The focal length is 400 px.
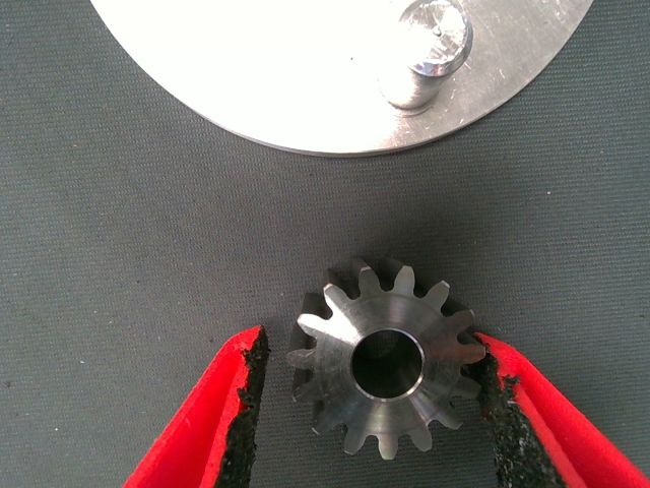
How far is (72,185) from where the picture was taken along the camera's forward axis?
0.102 metres

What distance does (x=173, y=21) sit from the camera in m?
0.095

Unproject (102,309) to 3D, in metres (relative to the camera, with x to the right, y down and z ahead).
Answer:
(-0.061, 0.016, 0.104)

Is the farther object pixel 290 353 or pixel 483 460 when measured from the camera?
pixel 483 460

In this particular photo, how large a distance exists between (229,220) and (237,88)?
3.3cm

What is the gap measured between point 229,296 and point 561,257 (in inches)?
3.56

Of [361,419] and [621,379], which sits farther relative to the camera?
[621,379]

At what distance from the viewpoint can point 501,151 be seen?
0.105 meters

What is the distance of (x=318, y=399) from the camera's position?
82 mm

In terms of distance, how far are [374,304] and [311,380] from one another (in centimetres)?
2.1

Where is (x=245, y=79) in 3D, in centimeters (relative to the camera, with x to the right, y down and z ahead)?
(-2.1, -4.1, 9.6)

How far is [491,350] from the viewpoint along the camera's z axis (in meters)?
0.088

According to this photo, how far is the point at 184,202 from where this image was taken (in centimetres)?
10.3

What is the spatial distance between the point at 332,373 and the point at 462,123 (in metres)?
0.068

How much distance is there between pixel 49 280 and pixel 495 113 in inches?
4.95

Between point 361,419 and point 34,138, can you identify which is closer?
point 361,419

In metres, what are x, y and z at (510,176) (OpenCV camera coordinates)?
(0.048, -0.019, 0.105)

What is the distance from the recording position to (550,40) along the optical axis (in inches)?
3.83

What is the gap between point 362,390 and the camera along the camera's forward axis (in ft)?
0.264

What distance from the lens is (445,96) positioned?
0.317 feet

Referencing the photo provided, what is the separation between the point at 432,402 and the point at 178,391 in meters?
0.067
